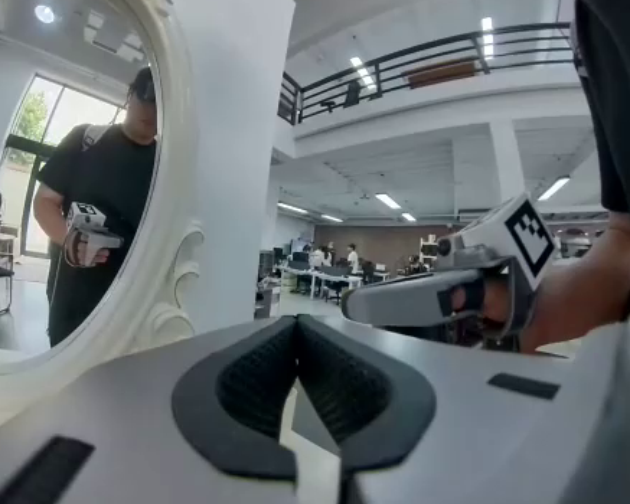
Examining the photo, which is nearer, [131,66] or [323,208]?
[131,66]

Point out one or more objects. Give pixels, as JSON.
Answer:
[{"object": "mirror", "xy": [10, 141]}]

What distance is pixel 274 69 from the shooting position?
0.458m

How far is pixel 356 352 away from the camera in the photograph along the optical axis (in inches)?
3.16

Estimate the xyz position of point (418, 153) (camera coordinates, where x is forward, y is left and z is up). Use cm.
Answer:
(276.2, -151.4, 136.7)

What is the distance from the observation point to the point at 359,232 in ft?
18.563

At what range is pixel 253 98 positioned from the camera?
40.4 centimetres

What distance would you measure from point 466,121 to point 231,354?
2571 mm

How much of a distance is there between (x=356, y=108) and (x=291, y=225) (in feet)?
11.320

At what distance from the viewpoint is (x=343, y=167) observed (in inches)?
142.63

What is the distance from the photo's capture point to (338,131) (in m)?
2.595

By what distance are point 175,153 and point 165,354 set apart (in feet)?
0.917

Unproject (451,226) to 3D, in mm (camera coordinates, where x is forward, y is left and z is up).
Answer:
(5024, -3457, 545)

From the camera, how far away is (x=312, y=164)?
3447 mm

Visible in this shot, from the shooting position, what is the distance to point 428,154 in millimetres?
2771

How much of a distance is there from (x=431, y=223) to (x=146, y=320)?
19.355 feet

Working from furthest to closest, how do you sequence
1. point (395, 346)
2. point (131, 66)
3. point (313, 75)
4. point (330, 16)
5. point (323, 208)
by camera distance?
point (323, 208), point (313, 75), point (330, 16), point (131, 66), point (395, 346)

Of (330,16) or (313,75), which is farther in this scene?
(313,75)
